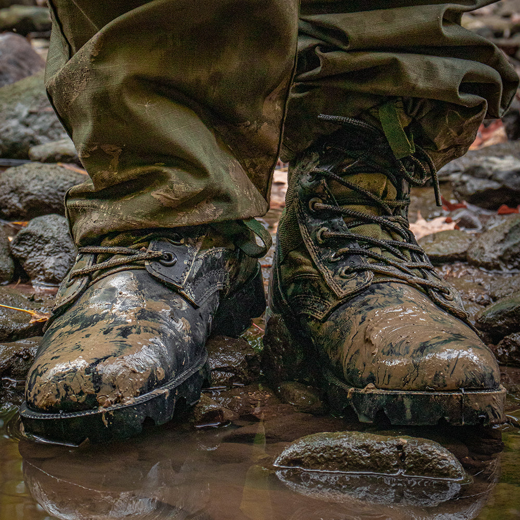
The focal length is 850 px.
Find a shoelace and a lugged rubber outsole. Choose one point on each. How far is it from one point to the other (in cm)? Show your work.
Shoelace: pixel (387, 207), depth ≈ 60.2 cm
Lugged rubber outsole: pixel (148, 401), depth ≈ 46.1 cm
Offset across the image ≈ 18.9 cm
Depth offset = 60.2 − 46.1 = 14.1 cm
Total distance = √(offset across the image² + depth offset²) = √(18.9² + 14.1²) = 23.6 cm
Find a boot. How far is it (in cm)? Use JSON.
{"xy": [374, 291], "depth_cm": 54.2}
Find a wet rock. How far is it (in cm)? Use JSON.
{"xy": [371, 455], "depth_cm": 44.9}
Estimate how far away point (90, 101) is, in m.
0.511
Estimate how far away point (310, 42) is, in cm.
59.0
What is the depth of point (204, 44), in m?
0.511
